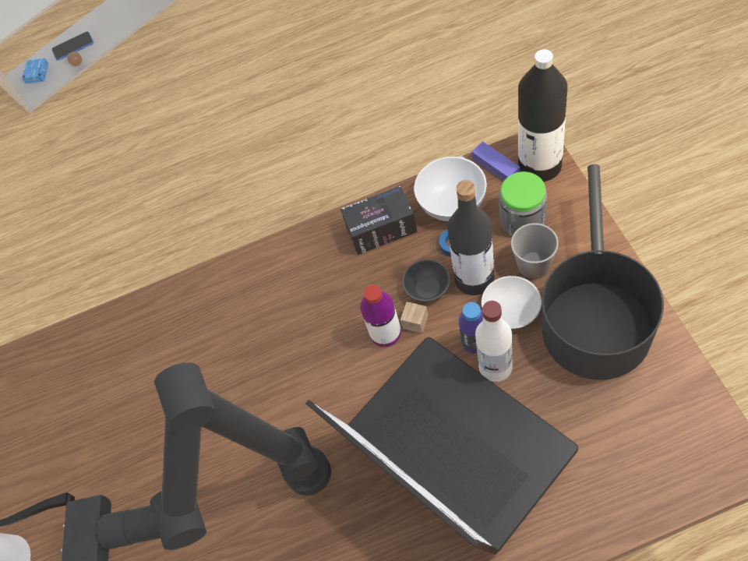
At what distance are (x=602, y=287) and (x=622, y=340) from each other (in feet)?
0.365

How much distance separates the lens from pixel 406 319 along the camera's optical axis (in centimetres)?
152.6

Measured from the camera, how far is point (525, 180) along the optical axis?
1552mm

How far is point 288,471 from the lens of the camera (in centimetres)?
131.7

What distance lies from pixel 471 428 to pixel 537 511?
175mm

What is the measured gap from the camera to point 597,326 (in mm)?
1499

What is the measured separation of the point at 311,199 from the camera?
2.487 m

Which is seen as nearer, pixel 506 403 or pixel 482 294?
pixel 506 403

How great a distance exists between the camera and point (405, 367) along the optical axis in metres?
1.510

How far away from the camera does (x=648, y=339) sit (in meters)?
1.357

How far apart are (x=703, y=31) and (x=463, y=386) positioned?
1691 millimetres

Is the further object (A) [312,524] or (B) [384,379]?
(B) [384,379]

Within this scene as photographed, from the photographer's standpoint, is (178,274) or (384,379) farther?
(178,274)

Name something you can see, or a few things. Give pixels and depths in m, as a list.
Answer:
- block (494,161): 1.683 m
- bottle (380,316): 1.447 m

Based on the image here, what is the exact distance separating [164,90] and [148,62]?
0.158 metres

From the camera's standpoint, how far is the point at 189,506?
1.114 metres

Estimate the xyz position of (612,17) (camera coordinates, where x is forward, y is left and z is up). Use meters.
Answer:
(2.652, -0.763, 0.842)

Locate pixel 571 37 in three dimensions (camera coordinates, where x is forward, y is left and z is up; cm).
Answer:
(263.7, -62.9, 77.3)
